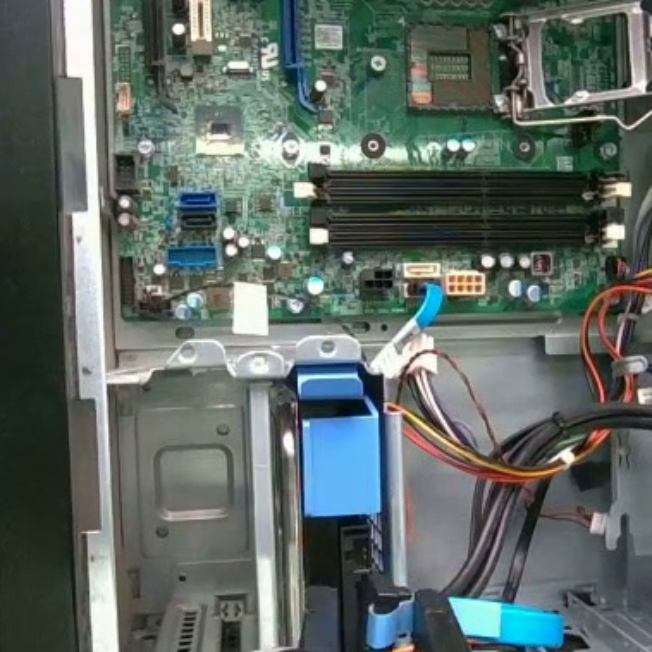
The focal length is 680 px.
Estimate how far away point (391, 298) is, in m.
0.33
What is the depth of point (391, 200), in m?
0.32
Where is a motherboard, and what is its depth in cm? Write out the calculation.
Position in the image: (313, 143)
Endpoints: (112, 132), (618, 132)
Size in the image = 618 - 112 = 506 px
Physical size: about 24.6 cm
Depth = focal length * physical size / size in the image = 680 * 24.6 / 506 = 33.1 cm
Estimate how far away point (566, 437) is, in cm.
29.7
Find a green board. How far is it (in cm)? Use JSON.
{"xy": [351, 26], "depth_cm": 32.5}
